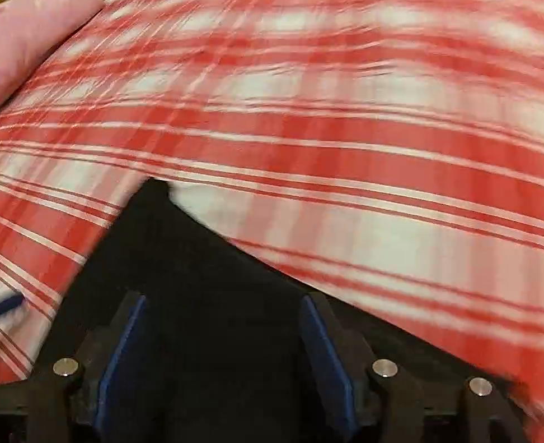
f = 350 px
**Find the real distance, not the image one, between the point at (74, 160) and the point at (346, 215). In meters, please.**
0.323 m

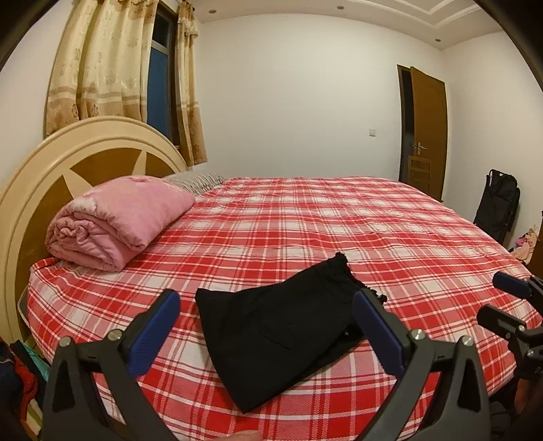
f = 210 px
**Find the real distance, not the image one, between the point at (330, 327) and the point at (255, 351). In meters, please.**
0.114 m

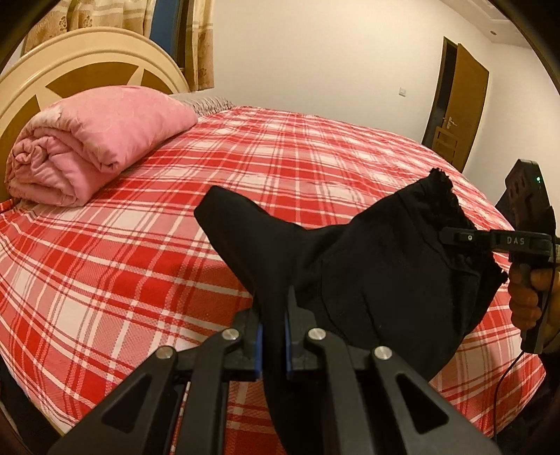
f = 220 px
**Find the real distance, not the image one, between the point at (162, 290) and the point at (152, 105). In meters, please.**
0.468 m

